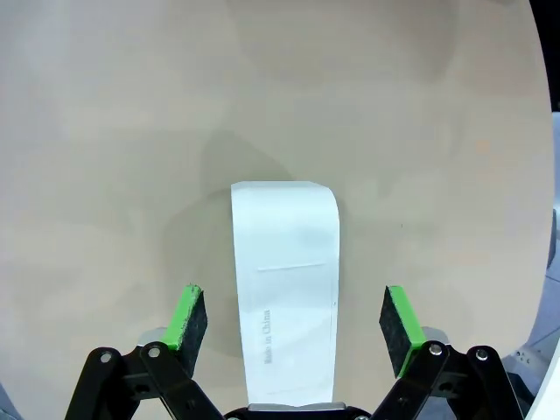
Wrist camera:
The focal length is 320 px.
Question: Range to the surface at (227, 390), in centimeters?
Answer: Roughly 22.8 centimeters from the viewpoint.

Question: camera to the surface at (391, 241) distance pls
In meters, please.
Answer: Somewhere near 0.223 meters.

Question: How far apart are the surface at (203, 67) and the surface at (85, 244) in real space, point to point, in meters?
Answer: It's about 0.146 meters.

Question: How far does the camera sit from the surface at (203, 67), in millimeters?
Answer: Somewhere near 185 millimeters.

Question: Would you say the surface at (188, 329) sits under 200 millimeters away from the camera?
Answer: yes

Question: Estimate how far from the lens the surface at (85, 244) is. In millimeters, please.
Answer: 195 millimeters.

